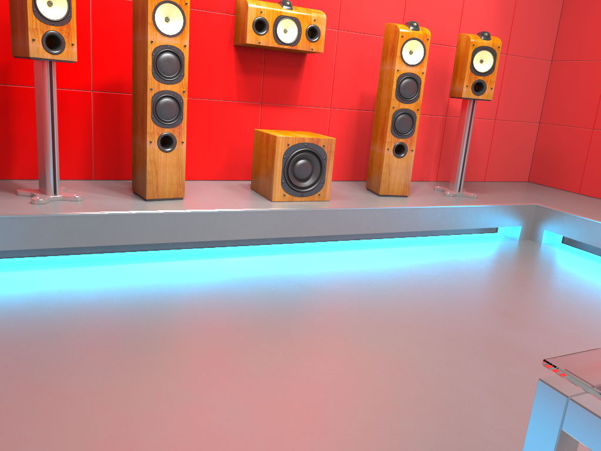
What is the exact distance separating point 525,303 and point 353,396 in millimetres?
1221

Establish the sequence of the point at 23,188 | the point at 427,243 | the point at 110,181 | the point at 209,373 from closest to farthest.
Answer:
1. the point at 209,373
2. the point at 23,188
3. the point at 110,181
4. the point at 427,243

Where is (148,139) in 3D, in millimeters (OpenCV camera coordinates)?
(-739, -419, 2534)

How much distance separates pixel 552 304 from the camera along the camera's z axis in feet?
7.86

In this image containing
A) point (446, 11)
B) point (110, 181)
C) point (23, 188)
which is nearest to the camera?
point (23, 188)

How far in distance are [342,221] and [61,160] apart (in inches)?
63.2

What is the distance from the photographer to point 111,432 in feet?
4.23

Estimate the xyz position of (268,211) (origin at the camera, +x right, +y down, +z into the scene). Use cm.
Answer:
(-16, -7, 266)

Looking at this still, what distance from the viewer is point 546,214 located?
341cm

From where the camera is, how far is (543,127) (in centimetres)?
434

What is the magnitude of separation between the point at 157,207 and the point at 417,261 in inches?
55.5

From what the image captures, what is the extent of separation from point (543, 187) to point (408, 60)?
1922 mm

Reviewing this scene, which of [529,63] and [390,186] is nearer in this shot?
[390,186]

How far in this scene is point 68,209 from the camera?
233 cm

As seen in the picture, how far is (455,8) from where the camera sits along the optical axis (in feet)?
12.2

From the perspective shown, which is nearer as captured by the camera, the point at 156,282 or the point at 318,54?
the point at 156,282

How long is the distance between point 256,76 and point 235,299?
1.66m

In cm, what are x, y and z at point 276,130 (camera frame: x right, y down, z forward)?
(-14, -56, 307)

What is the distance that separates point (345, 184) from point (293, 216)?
981 millimetres

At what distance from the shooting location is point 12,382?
1456 millimetres

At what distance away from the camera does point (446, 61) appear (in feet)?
12.5

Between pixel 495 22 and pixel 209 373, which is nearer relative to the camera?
pixel 209 373

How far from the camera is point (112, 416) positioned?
1.35 m
